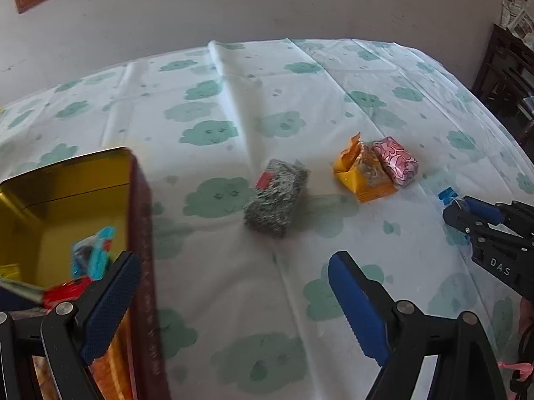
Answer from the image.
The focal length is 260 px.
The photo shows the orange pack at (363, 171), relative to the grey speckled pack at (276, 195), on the right.
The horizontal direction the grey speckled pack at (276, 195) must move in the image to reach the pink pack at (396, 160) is right.
